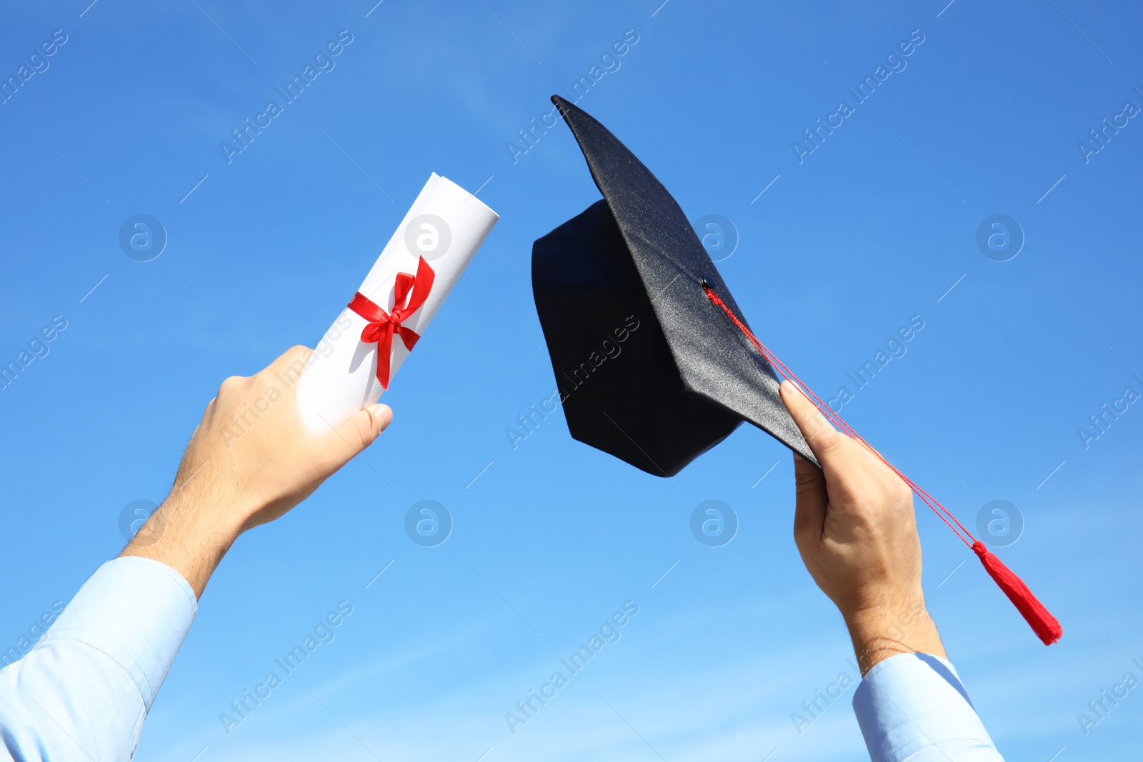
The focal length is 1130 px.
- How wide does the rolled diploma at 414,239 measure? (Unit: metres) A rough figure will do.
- 0.04 m
